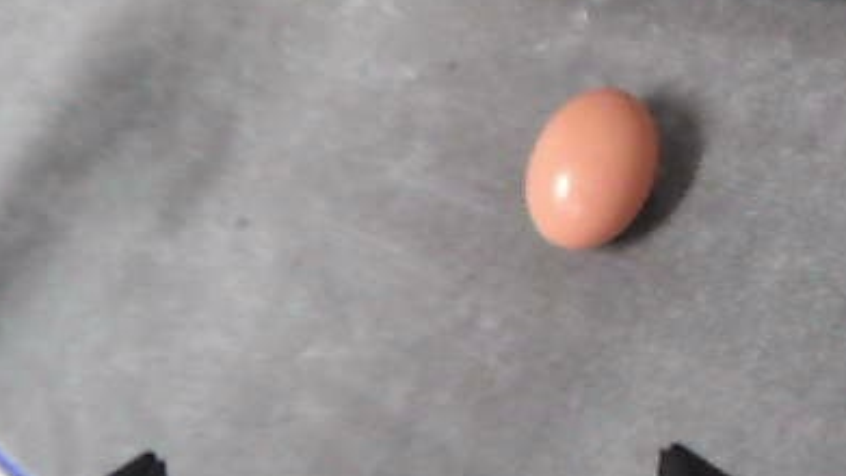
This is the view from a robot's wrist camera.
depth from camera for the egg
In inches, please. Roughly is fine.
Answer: Approx. 13 inches
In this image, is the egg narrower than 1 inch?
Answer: No
